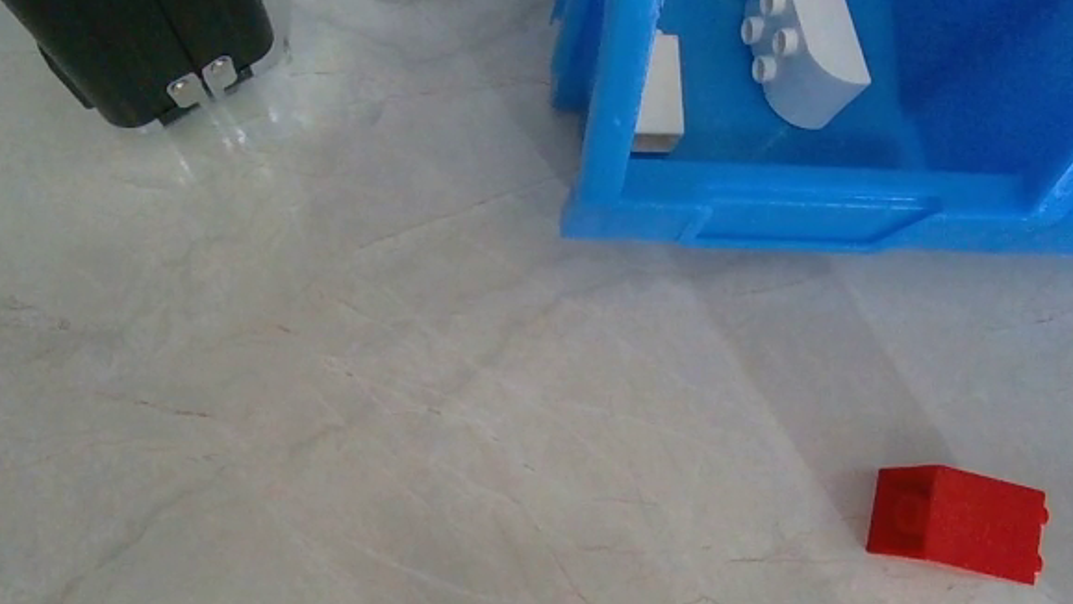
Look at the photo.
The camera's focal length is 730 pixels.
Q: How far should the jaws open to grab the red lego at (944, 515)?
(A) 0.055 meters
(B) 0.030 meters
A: (B) 0.030 meters
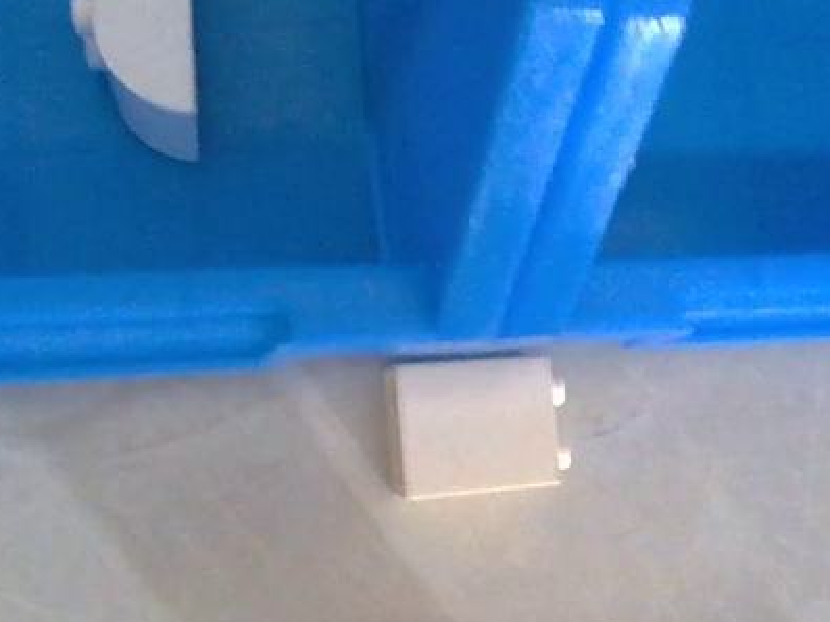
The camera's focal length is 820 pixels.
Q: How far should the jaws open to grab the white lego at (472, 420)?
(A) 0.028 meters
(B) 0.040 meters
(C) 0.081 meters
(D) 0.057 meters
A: (B) 0.040 meters
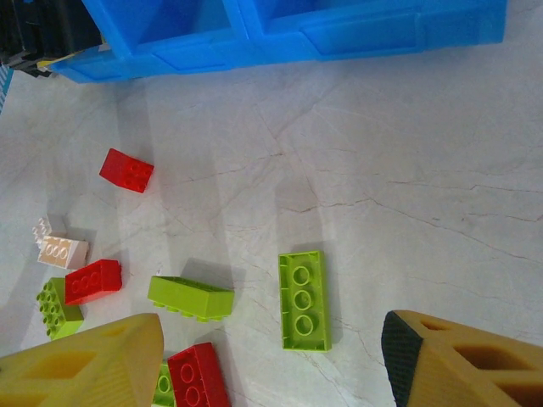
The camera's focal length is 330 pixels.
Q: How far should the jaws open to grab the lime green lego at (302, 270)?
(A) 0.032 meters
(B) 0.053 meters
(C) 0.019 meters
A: (A) 0.032 meters
